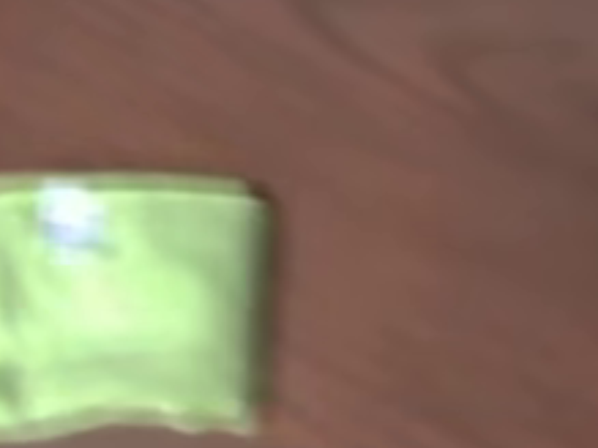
Distance of pixel (x=561, y=236) from camera < 1000 mm? True or false? -> True.
How far is pixel (x=531, y=113) from me, looking through this camera? Use mm. -> It's 510 mm away.
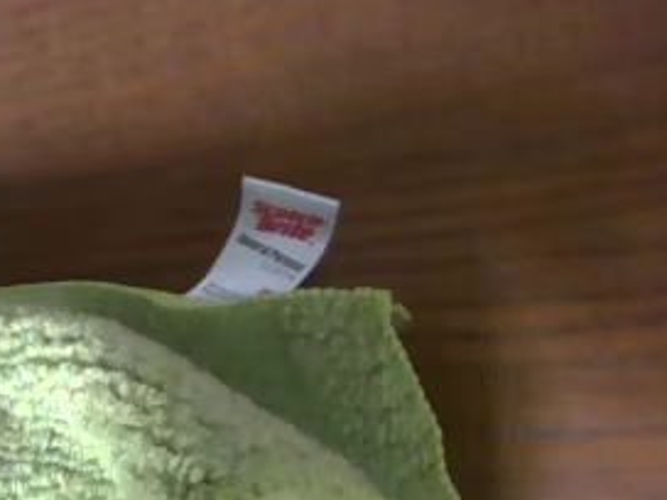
Distance of pixel (x=275, y=258) from camera < 78 mm? True or false? -> False.
How far is pixel (x=67, y=273) from me, looking through this camera? Use mm. -> It's 190 mm away.
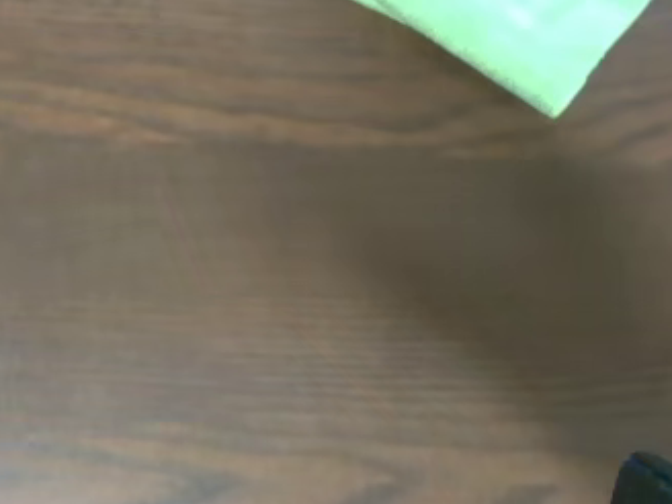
Distance of pixel (x=1, y=250) from camera < 100 mm? True or false? -> False.
How far is pixel (x=255, y=76) from me, looking through this camera? Use mm. -> It's 389 mm away.
